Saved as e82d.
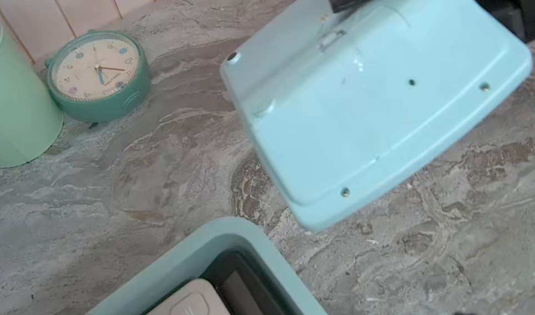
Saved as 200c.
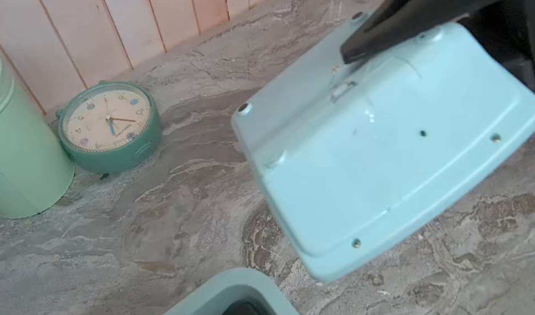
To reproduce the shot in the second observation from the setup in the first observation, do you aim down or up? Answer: Up.
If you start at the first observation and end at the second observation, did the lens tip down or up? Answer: Up.
